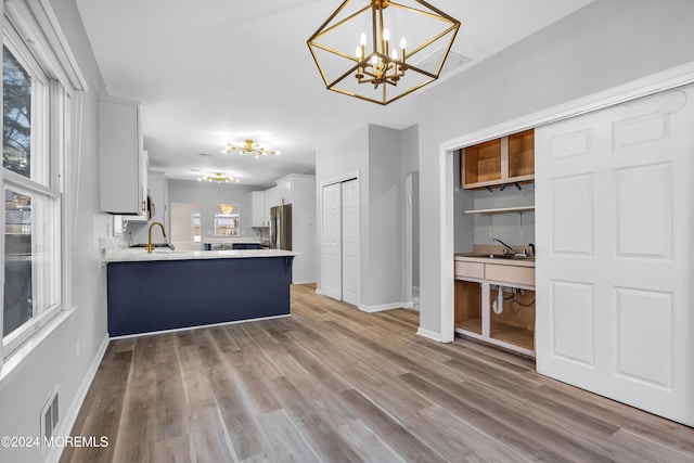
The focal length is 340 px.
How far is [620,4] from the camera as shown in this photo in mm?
2213

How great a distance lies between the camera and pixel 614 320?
230 cm

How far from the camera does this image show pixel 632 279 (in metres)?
2.22

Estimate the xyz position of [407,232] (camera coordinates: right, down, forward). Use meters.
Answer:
(0.92, 0.02, 5.17)

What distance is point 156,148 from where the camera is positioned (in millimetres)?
6090

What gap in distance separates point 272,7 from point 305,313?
3.69 meters

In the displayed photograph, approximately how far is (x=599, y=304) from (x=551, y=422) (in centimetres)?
91

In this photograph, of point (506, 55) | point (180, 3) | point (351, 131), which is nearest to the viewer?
point (180, 3)

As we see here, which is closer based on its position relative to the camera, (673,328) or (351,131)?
(673,328)

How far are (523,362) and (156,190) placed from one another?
765 cm

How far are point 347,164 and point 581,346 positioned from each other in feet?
12.7

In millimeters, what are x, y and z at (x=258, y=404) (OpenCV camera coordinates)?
(-594, 1167, 2271)

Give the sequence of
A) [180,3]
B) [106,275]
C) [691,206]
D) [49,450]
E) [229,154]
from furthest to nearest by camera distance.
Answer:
[229,154] > [106,275] > [180,3] > [691,206] > [49,450]

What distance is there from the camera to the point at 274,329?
407cm

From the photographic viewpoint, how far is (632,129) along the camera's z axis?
2.21 m

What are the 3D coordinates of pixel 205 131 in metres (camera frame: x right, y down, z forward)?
(-2.17, -1.53, 5.19)

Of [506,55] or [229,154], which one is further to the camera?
[229,154]

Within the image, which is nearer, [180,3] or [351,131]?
[180,3]

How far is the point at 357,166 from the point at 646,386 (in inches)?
157

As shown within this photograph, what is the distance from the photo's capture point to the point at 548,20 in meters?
2.53

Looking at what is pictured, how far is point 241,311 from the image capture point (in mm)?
4422

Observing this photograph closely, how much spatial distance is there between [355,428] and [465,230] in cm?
274

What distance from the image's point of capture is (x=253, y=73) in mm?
3348
